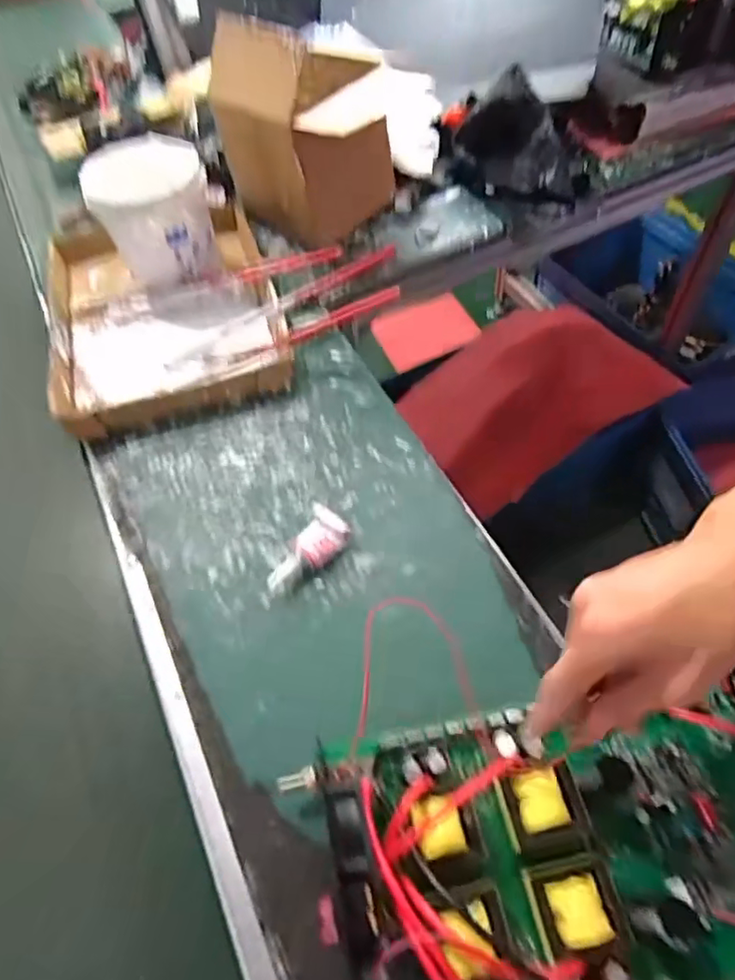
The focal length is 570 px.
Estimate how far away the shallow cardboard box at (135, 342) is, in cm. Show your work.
Edge pixels: (47, 351), (294, 353)
True size ≈ 27.3 cm
Size in the image = √((294 - 47)² + (353 - 351)²) = 247 px
Distance from the camera = focal length · true size / size in the image = 570 · 27.3 / 247 = 63.0 cm
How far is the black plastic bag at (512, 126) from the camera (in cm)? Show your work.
Edge pixels: (513, 65), (512, 200)
True size ≈ 16.7 cm
Size in the image = √((513 - 512)² + (200 - 65)²) = 135 px
Distance from the camera = focal length · true size / size in the image = 570 · 16.7 / 135 = 70.5 cm
